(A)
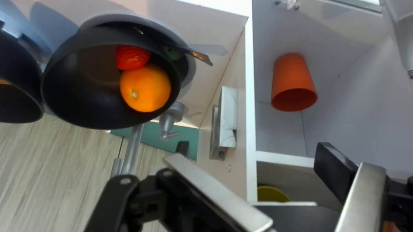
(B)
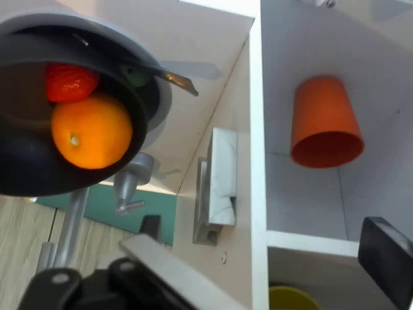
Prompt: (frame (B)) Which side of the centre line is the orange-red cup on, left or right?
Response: right

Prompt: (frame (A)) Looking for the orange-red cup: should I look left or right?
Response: right

